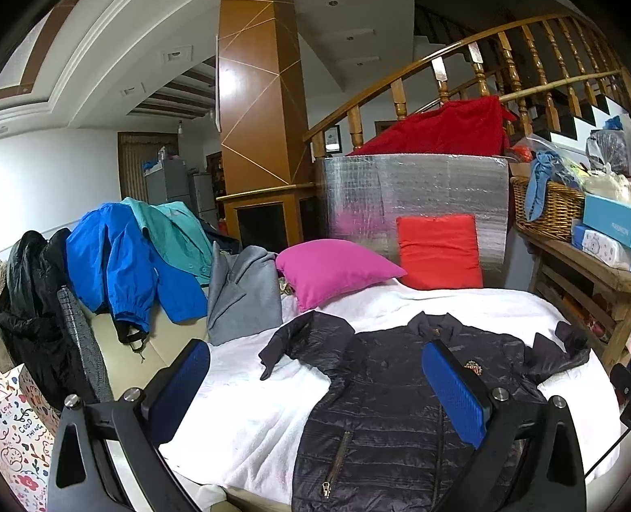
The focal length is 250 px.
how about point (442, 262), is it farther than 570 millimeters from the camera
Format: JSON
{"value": true}
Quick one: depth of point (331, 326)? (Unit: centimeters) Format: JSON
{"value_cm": 64.9}
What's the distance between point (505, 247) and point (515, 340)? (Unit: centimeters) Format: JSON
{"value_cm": 79.8}
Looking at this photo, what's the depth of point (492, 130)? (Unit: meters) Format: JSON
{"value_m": 0.905}
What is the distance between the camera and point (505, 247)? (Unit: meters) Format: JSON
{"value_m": 1.064}
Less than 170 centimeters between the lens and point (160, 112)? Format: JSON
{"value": false}
